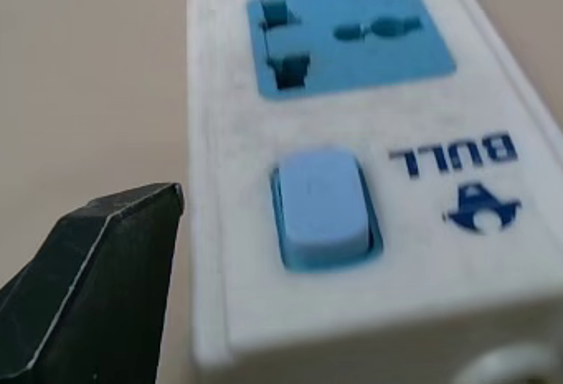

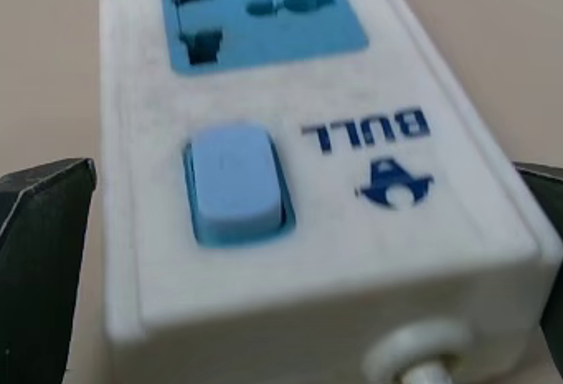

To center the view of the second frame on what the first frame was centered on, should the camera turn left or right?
Left.

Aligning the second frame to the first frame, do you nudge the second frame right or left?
Right.

